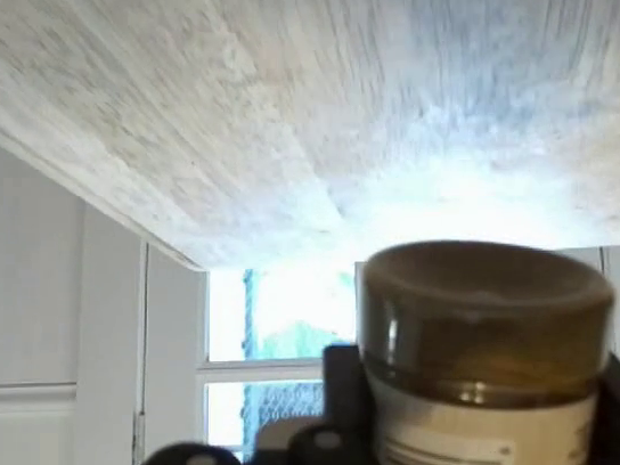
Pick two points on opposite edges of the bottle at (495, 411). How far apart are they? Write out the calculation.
Physical span ~ 3.6 cm
Opposite edges: (374, 396), (591, 423)
Apparent span = sqrt((591 - 374)**2 + (423 - 396)**2) = 219 px
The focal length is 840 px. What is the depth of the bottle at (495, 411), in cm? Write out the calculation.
Distance from the camera = focal length * physical span / apparent span = 840 * 3.6 / 219 = 13.8 cm
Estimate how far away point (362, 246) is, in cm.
43.9
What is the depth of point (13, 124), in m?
0.27
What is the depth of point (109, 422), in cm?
157.8
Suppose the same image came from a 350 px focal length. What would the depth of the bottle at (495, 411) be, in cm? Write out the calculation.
Distance from the camera = focal length * physical span / apparent span = 350 * 3.6 / 219 = 5.8 cm
